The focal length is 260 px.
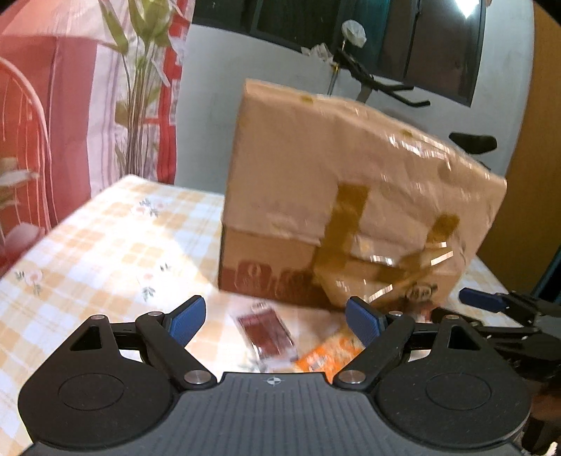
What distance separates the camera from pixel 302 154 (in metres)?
0.21

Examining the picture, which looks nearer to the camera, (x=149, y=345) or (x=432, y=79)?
(x=149, y=345)

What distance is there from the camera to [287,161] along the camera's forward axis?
0.691 ft

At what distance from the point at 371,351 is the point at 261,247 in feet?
0.63

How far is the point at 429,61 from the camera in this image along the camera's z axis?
1.10 metres

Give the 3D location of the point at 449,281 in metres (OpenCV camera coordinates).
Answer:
(0.214, 0.053, 0.267)

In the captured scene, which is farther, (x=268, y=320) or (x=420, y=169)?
(x=268, y=320)

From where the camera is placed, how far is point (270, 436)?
41mm

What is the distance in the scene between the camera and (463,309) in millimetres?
338

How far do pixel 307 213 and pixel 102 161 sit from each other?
0.48m

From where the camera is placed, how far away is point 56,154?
0.31 metres

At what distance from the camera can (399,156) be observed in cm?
19.8

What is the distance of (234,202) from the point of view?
0.23m

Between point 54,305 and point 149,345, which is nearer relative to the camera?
point 149,345

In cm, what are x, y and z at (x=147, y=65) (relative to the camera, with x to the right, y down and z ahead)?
(-30.2, -41.0, 47.1)

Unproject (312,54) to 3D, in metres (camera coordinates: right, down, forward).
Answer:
(0.238, -1.130, 1.316)

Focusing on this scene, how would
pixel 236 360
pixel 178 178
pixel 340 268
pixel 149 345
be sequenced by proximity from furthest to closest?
1. pixel 178 178
2. pixel 340 268
3. pixel 236 360
4. pixel 149 345

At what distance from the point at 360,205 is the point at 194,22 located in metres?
1.12

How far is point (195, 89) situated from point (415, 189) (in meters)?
1.03

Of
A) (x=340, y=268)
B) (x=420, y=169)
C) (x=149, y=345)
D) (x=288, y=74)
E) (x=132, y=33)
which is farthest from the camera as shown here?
(x=288, y=74)

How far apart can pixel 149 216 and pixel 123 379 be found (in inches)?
15.32

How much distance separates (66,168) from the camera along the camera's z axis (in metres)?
0.35

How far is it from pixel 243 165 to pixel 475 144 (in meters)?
1.10
